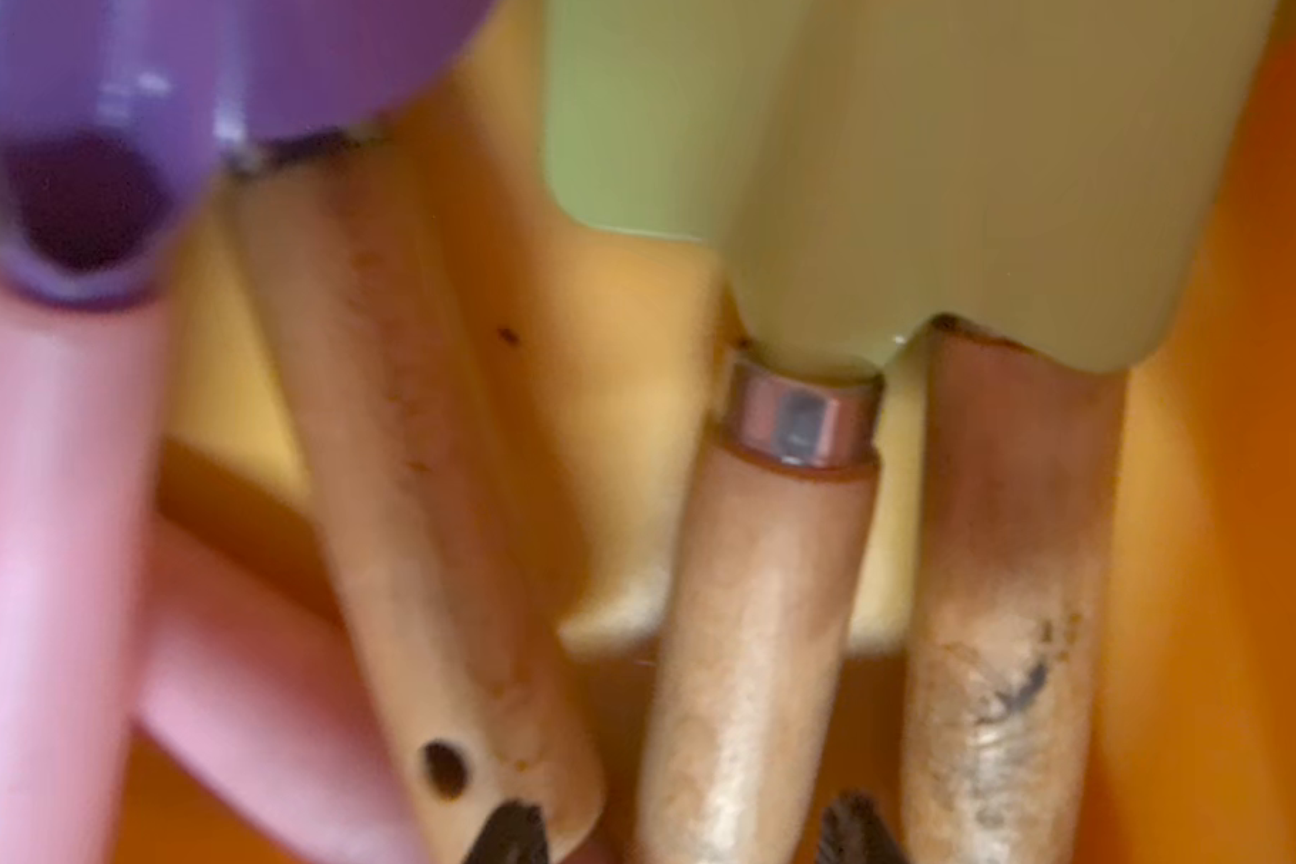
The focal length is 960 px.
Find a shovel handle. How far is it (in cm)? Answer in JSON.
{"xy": [737, 658], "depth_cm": 11.3}
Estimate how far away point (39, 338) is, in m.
0.087
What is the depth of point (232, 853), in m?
0.152
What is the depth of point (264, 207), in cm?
10.0
